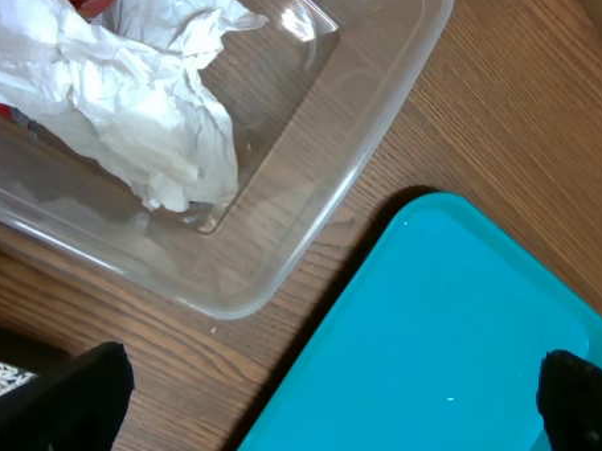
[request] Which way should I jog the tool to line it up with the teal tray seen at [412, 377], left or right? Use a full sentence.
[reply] Relative to my fingers, the teal tray is on my right.
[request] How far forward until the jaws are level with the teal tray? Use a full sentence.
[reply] The teal tray lies ahead of the gripper tips, along the gripper axis, by 7.2 inches.
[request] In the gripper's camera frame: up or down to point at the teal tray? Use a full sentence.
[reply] Aiming the end effector at the teal tray requires, in the camera image, a move down.
